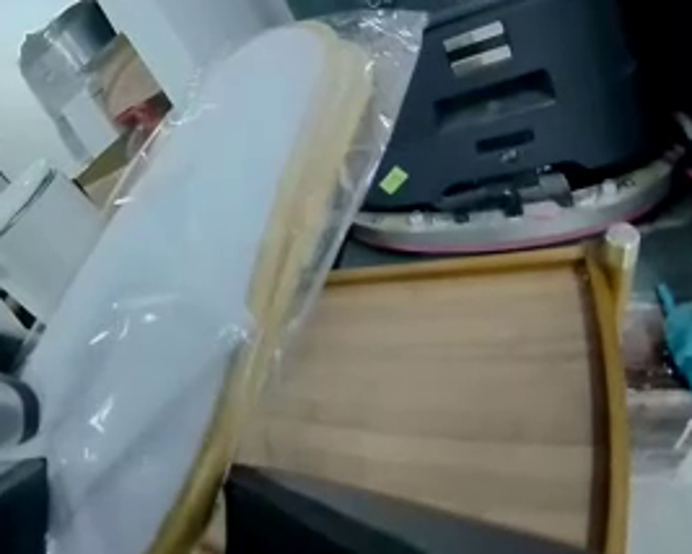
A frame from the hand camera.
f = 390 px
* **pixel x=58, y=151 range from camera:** 275 centimeters
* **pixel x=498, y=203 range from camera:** 82 centimeters
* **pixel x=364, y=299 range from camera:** 40 centimeters
